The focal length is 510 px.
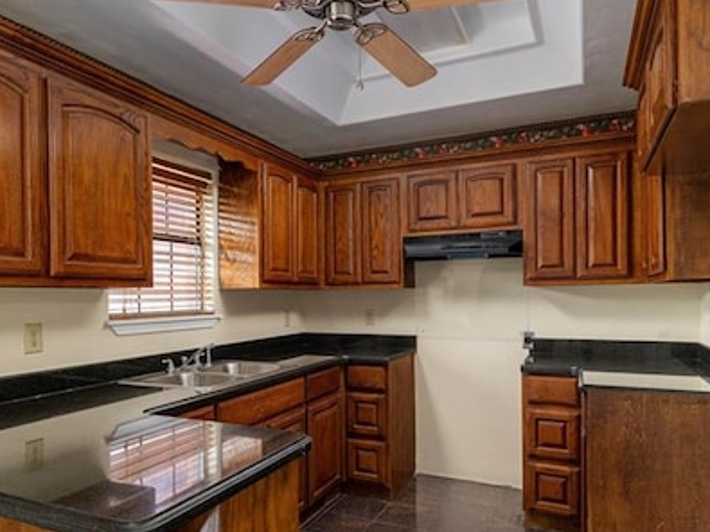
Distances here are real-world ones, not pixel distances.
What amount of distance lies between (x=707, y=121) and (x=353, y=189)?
7.71 ft

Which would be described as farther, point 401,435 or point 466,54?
point 401,435

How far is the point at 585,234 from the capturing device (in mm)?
3184

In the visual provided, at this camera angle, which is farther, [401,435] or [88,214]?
[401,435]

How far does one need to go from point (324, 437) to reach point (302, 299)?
1.34m

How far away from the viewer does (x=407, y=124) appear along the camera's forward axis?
322 cm

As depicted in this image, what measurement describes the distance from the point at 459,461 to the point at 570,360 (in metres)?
1.12

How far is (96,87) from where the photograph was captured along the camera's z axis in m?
2.10

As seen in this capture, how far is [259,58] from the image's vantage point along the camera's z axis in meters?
2.38

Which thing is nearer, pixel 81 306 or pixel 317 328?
pixel 81 306

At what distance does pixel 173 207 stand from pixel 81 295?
83 cm

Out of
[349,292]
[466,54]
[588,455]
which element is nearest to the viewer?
[588,455]

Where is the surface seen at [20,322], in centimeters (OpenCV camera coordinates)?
(-138, 23, 203)

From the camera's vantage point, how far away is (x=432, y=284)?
3830 mm

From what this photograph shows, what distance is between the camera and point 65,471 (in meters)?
1.19

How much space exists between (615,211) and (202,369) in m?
2.58

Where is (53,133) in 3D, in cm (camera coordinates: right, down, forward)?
(-114, -49, 189)

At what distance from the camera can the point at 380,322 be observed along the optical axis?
13.1ft

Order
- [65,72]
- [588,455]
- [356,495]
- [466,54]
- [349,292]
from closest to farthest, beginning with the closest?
[65,72] < [588,455] < [466,54] < [356,495] < [349,292]

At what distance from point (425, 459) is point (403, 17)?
2.91 metres

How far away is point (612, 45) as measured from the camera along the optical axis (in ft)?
7.51

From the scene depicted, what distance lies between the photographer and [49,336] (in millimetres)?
2142

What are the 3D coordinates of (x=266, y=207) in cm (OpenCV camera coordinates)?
(-57, -36, 325)
